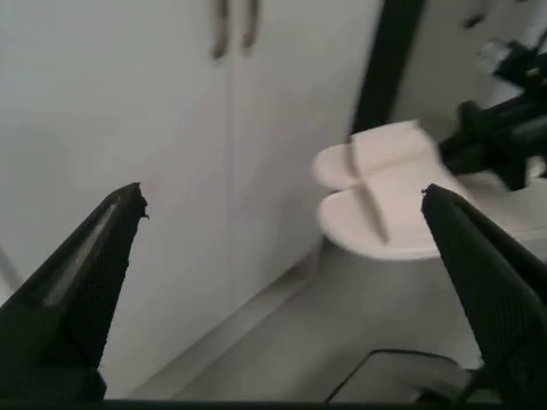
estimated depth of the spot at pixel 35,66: 19 centimeters
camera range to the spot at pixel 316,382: 70 centimeters
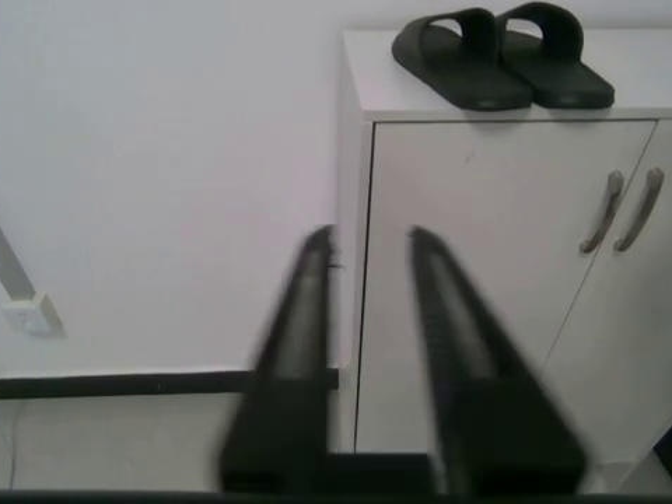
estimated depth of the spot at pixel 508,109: 33 centimeters
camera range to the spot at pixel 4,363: 82 centimeters
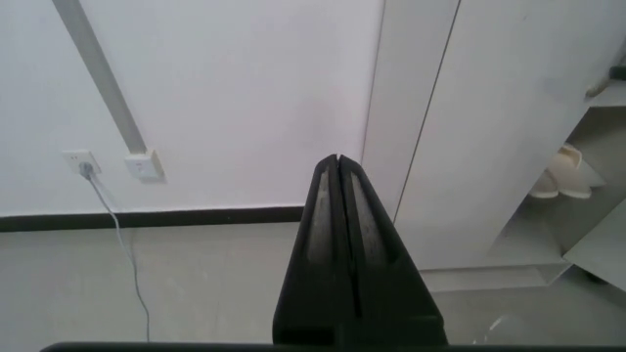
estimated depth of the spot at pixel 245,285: 79 centimeters
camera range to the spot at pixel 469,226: 59 centimeters
